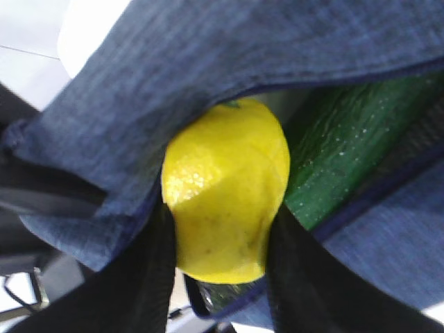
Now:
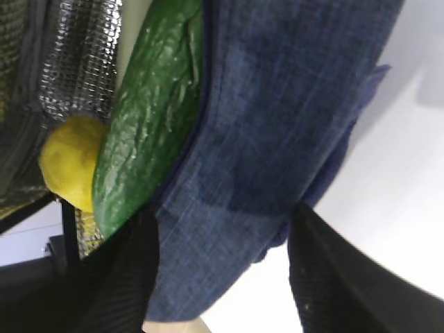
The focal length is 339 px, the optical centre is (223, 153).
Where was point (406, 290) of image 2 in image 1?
on the gripper
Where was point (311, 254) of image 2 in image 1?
on the gripper
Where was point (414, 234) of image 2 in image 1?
out of view
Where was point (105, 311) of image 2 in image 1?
on the gripper
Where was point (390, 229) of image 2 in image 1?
out of view
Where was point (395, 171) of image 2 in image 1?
out of view
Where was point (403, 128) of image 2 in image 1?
out of view
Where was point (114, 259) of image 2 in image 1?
on the gripper
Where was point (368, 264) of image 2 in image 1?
on the gripper
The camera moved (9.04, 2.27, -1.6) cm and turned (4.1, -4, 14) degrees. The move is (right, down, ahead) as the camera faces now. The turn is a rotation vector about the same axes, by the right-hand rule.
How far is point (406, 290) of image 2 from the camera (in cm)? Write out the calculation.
Match in image 1: it moves with the camera, so can't triangulate
Depth by eye ≈ 6.9 cm
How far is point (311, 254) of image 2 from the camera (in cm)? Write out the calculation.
Match in image 1: it moves with the camera, so can't triangulate
Depth by eye ≈ 9.1 cm
